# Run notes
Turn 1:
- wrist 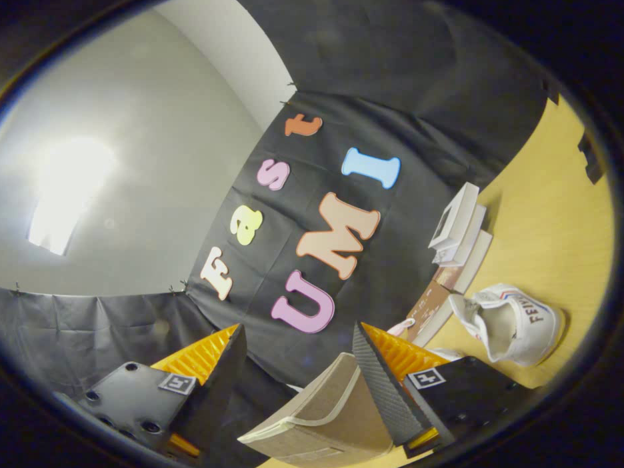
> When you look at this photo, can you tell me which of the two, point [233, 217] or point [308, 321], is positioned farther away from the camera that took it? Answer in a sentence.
Looking at point [233, 217] and point [308, 321], the one further back is point [233, 217].
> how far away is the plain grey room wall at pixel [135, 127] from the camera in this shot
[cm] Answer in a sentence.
From where the picture was taken, the plain grey room wall at pixel [135, 127] is about 103.9 centimeters away.
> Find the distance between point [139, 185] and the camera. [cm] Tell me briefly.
The z-distance from the camera to point [139, 185] is 127.9 centimeters.
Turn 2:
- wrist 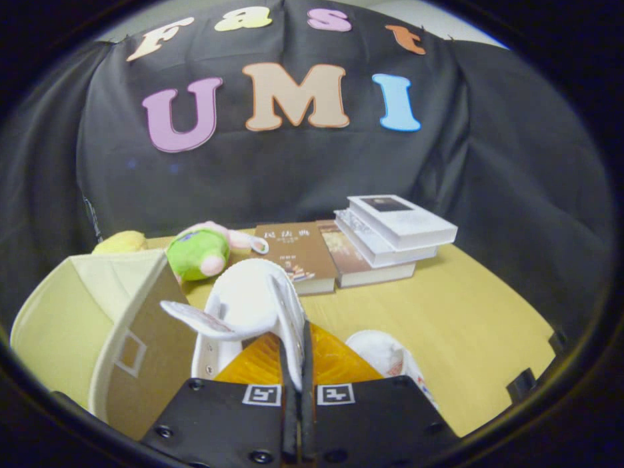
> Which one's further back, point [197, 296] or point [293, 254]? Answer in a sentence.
Between point [197, 296] and point [293, 254], the greater distance from the camera belongs to point [293, 254].
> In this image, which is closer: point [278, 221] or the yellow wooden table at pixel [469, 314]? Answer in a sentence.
For point [278, 221] versus the yellow wooden table at pixel [469, 314], closer to the camera is the yellow wooden table at pixel [469, 314].
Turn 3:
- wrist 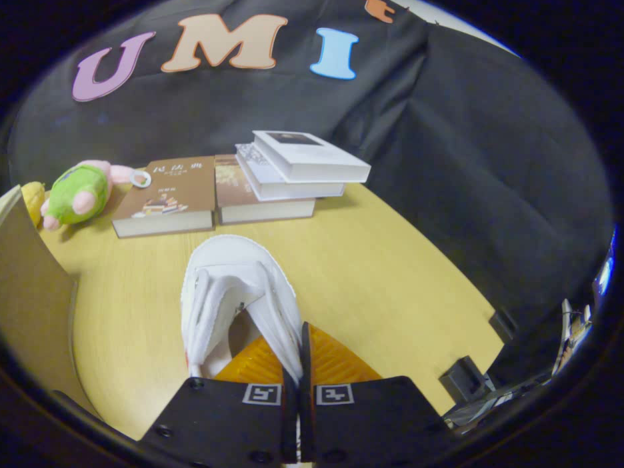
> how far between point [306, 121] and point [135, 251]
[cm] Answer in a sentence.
Measured in 3D, the distance from point [306, 121] to point [135, 251] is 65.8 centimeters.
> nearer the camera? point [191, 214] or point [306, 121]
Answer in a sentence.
Between point [191, 214] and point [306, 121], the one closer to the camera is point [191, 214].
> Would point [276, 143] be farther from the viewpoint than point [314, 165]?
yep
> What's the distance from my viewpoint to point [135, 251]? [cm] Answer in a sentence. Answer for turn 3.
From where the picture was taken, point [135, 251] is about 23.8 centimeters away.
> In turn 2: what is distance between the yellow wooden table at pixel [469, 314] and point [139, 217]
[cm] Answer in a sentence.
The actual distance between the yellow wooden table at pixel [469, 314] and point [139, 217] is close to 102.3 centimeters.
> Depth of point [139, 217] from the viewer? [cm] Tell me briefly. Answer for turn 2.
Point [139, 217] lies at roughly 62.8 centimeters from the camera.
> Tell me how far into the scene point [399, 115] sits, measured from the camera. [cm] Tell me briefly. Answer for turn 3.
The camera depth at point [399, 115] is 72.8 centimeters.
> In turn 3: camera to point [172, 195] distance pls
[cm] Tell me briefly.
From the lens, point [172, 195] is about 30.5 centimeters away.
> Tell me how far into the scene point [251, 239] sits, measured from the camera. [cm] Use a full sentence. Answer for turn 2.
The distance from the camera to point [251, 239] comes out to 44.1 centimeters.
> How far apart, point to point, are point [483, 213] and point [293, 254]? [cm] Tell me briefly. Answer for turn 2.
Point [483, 213] and point [293, 254] sit about 83.6 centimeters from each other.
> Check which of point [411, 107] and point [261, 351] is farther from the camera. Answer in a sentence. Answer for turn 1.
Comparing point [261, 351] and point [411, 107], the more distant object is point [261, 351].
